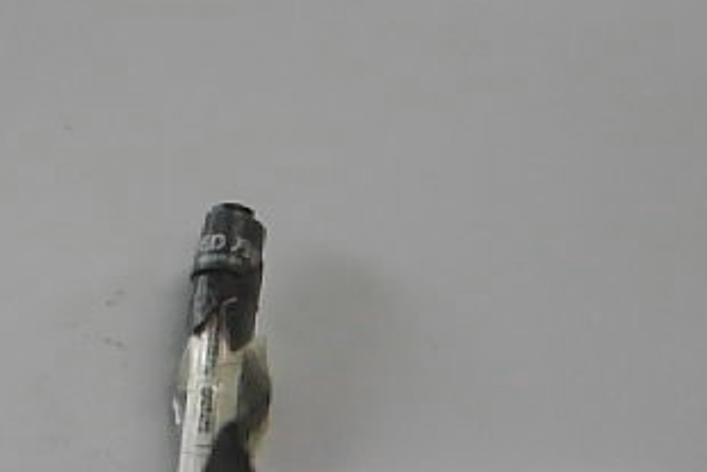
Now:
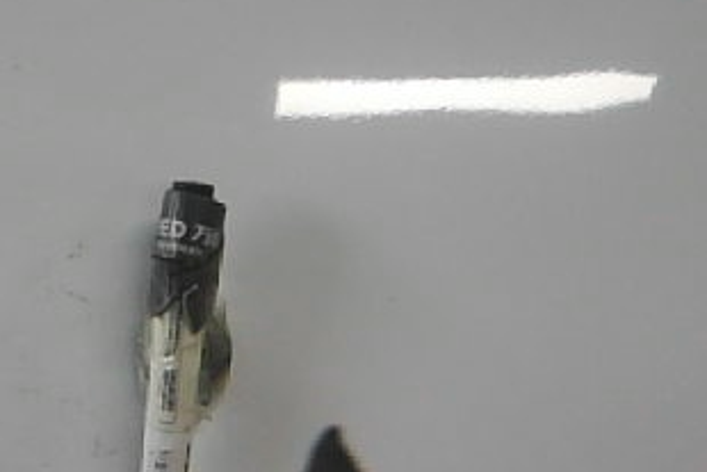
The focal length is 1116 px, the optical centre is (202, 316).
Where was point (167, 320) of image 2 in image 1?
[205, 336]
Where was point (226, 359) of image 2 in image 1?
[265, 399]
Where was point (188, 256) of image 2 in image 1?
[227, 266]
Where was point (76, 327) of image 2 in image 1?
[111, 374]
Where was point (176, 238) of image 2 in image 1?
[216, 250]
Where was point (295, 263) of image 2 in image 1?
[334, 311]
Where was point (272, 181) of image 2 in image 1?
[309, 232]
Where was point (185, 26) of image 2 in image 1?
[226, 94]
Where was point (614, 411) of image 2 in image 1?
[681, 470]
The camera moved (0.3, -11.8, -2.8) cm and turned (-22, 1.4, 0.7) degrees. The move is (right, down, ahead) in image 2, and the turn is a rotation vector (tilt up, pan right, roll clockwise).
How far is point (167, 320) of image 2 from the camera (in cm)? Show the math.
In image 1: (205, 336)
Lens distortion: small
Corrected for the turn = (205, 336) rotated by (22, -1.4, -0.7) degrees = (174, -112)
Disparity in y = -112 − 320 = -432 px
Pixels from centre = -112 − 316 = -428 px
Depth = (focal length × move down − pixels from centre × move ahead) ÷ disparity = (1116 × (-11.8) − (-428) × (-2.8)) ÷ (-432) = (-13168.8 − 1198.4) ÷ (-432) = -14367.2 ÷ (-432) = 33.3 cm
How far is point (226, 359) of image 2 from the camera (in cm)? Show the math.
In image 1: (265, 399)
Lens distortion: small
Corrected for the turn = (265, 399) rotated by (22, -1.4, -0.7) degrees = (238, -42)
Disparity in y = -42 − 359 = -401 px
Pixels from centre = -42 − 316 = -358 px
Depth = (focal length × move down − pixels from centre × move ahead) ÷ disparity = (1116 × (-11.8) − (-358) × (-2.8)) ÷ (-401) = (-13168.8 − 1002.4) ÷ (-401) = -14171.2 ÷ (-401) = 35.3 cm
